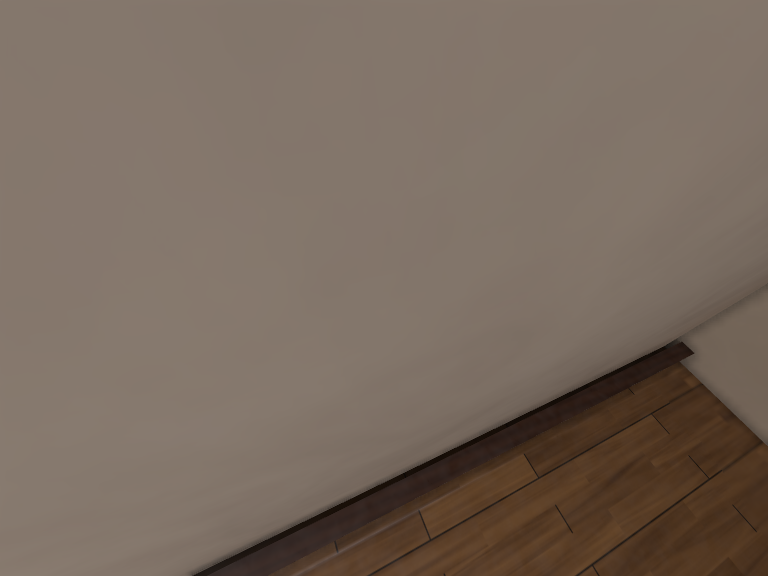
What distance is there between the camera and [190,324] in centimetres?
12.3

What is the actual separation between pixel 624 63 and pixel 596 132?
0.086ft

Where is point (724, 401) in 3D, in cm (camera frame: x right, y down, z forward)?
(139.1, 46.4, 127.5)

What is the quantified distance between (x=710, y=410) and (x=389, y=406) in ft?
5.394

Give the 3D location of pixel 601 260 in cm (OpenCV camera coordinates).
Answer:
(17.6, -2.2, 25.3)

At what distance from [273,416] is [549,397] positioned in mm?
1099

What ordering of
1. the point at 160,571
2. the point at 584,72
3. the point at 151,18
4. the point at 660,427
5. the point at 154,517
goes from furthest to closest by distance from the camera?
the point at 660,427
the point at 160,571
the point at 154,517
the point at 584,72
the point at 151,18

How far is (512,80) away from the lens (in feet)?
0.322

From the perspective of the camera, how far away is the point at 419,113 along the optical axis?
0.094 m

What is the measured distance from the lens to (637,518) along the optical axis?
1011mm

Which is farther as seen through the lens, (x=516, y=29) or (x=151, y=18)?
(x=516, y=29)

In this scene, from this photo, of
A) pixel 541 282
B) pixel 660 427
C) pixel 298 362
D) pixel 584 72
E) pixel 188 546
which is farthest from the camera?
pixel 660 427

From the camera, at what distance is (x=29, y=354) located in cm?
10.4

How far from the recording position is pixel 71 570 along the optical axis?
32.7 cm

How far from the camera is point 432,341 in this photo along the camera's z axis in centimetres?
24.1

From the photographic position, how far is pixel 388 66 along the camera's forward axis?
8.1cm

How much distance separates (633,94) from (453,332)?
170 millimetres

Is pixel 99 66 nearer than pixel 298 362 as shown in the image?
Yes

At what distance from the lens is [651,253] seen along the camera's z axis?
0.958ft

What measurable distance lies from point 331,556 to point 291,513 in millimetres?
353

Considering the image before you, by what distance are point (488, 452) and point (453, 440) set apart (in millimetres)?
233

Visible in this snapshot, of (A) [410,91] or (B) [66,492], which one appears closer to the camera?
(A) [410,91]

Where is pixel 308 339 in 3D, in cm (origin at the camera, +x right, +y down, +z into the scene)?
(-4.0, 2.8, 16.7)
